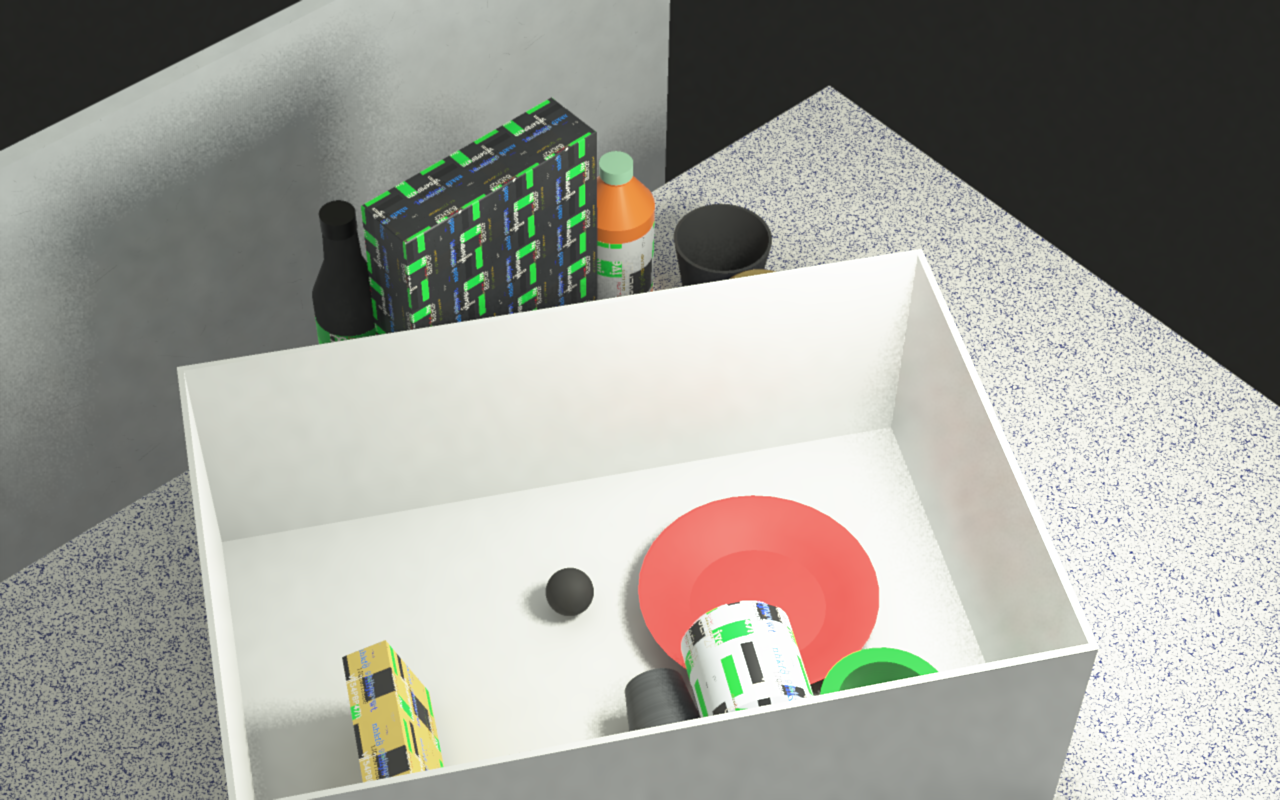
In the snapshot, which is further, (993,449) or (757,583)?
(757,583)

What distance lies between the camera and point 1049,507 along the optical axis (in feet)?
6.10

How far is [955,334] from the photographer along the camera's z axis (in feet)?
5.55

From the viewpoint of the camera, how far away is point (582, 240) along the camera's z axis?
1.86 metres

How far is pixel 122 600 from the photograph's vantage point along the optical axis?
5.853 ft

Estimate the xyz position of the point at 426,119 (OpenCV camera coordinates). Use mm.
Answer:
(-220, -289, 2226)

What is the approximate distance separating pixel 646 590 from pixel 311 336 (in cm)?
68.7

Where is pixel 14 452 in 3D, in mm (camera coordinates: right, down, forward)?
(-609, 51, 2101)

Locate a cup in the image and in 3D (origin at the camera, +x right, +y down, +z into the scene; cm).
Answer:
(720, 243), at (7.5, -14.5, 200.3)

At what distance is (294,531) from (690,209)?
20.68 inches

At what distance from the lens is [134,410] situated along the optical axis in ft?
7.17

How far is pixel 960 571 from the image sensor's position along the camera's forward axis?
1777 mm

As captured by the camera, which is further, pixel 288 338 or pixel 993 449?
pixel 288 338

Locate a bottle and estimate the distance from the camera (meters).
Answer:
(623, 229), 1.914 meters

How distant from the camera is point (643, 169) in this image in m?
2.55

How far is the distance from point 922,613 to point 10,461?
914 millimetres

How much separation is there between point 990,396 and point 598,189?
0.40 meters

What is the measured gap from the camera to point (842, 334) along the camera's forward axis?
1.80 metres

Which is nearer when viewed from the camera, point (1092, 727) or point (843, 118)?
point (1092, 727)
